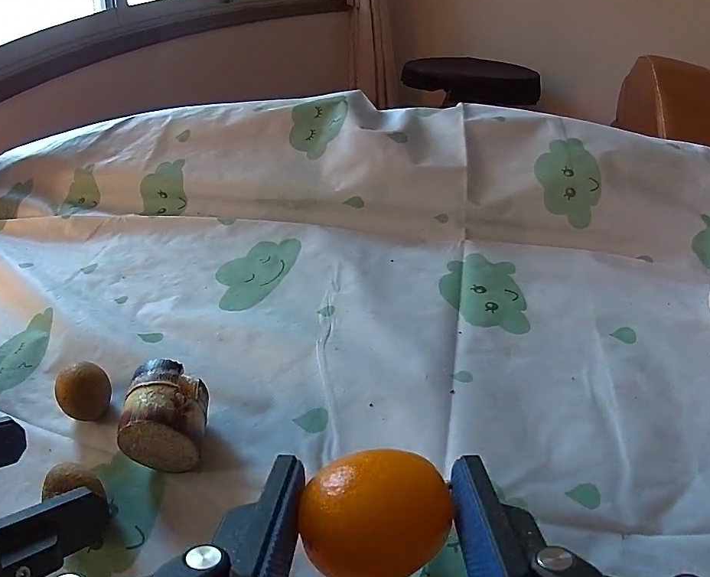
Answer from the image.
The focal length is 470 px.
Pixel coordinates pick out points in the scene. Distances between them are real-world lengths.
the spot at pixel (206, 468) → the spot at pixel (233, 47) length: 1724 mm
distance the spot at pixel (519, 239) to the spot at pixel (668, 278): 97 mm
farther object (the spot at pixel (233, 47) | the spot at pixel (519, 239)): The spot at pixel (233, 47)
the spot at pixel (206, 468) z distance from camera: 156 mm
the spot at pixel (512, 23) vs the spot at pixel (36, 484) closest: The spot at pixel (36, 484)
depth at the spot at pixel (592, 373): 181 mm
